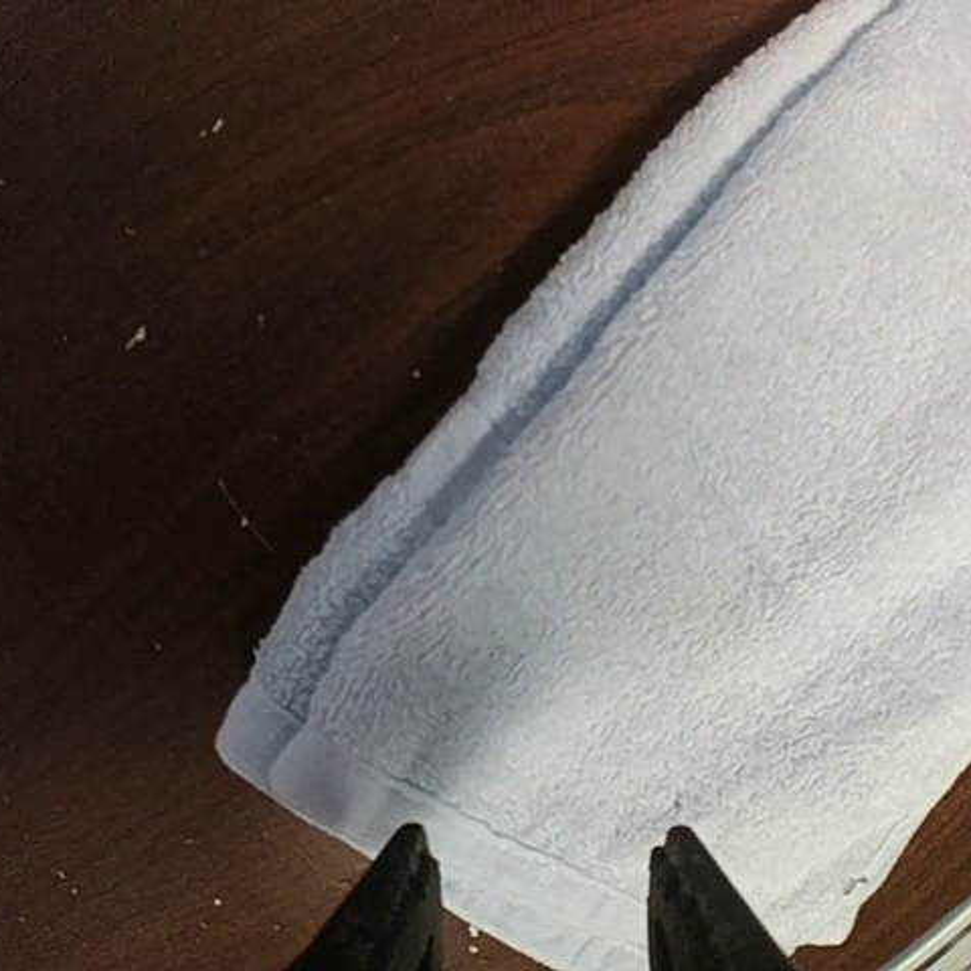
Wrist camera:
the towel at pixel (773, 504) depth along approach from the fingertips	63 millimetres
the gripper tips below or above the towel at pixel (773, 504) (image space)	Below
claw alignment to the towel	Right by 48 millimetres, up by 30 millimetres
